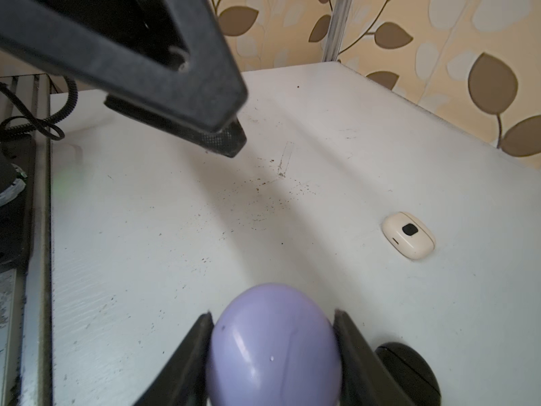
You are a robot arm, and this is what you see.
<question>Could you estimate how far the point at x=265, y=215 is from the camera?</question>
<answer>277 millimetres</answer>
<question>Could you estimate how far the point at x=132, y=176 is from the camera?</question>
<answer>293 millimetres</answer>
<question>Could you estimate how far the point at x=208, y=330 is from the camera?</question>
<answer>88 millimetres</answer>
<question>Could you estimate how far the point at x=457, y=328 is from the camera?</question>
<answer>217 millimetres</answer>
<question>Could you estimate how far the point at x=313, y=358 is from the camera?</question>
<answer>78 millimetres</answer>
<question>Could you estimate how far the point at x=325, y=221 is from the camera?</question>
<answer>281 millimetres</answer>
